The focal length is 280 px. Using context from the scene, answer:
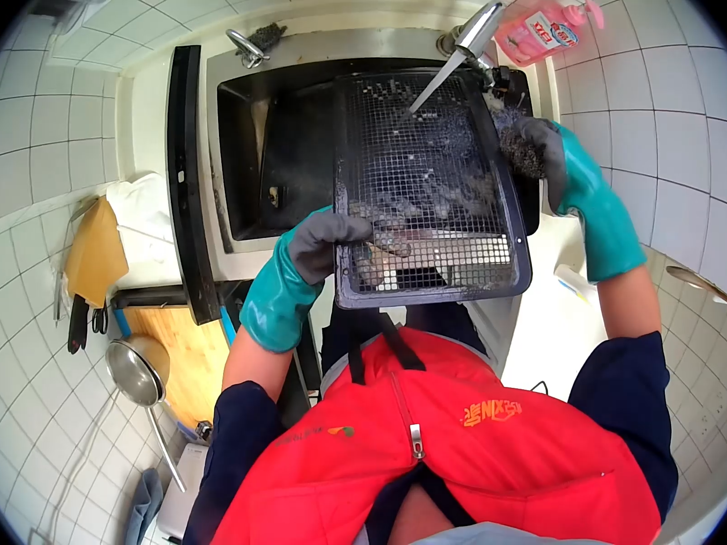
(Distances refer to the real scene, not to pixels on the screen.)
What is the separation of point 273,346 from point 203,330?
11.72 inches

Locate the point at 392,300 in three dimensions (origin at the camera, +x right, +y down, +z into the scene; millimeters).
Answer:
(36, 35, 346)

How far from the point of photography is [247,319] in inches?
14.54

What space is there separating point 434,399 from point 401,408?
0.112 feet

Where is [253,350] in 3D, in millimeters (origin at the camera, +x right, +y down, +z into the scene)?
(-151, 105, 352)

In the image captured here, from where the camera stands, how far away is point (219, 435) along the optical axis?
251 mm

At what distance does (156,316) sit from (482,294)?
676 millimetres

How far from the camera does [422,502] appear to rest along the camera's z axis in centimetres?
16.0

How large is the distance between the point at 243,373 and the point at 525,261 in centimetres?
41.3

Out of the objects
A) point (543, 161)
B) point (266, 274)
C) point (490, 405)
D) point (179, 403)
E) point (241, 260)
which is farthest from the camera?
point (179, 403)

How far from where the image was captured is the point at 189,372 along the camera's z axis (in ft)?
1.970

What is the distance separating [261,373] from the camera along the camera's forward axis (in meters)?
0.347

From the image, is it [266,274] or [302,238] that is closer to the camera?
[302,238]

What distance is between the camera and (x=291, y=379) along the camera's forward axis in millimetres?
1082

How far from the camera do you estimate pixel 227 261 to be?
1.791ft

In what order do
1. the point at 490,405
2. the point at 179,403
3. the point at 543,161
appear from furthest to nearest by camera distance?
1. the point at 179,403
2. the point at 543,161
3. the point at 490,405

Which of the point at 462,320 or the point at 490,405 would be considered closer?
the point at 490,405

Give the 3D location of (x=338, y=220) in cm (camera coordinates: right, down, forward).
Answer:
(-3.2, -6.7, 35.7)

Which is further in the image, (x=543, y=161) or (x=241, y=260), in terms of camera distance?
(x=241, y=260)

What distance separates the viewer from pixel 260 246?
526 millimetres

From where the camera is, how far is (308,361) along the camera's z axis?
1.165 metres

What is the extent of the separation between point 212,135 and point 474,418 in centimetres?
61.5

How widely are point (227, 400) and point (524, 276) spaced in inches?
16.86
